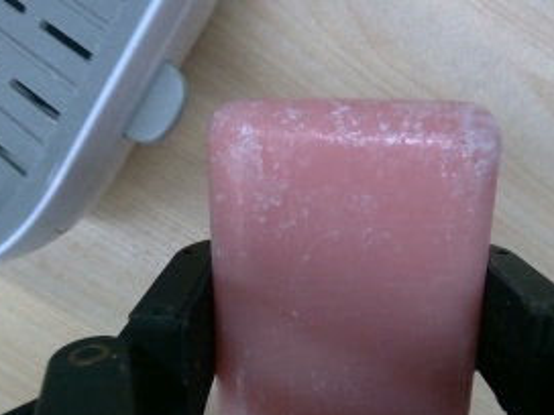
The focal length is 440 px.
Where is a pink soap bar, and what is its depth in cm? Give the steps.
Location: (353, 182)
Opposite edges: (214, 287), (481, 287)
Size in the image = 481 − 214 = 267 px
Physical size ≈ 5.0 cm
Depth = focal length × physical size ÷ size in the image = 440 × 5.0 ÷ 267 = 8.2 cm
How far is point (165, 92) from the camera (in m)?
0.109
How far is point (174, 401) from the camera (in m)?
0.074
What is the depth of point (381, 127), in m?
0.074
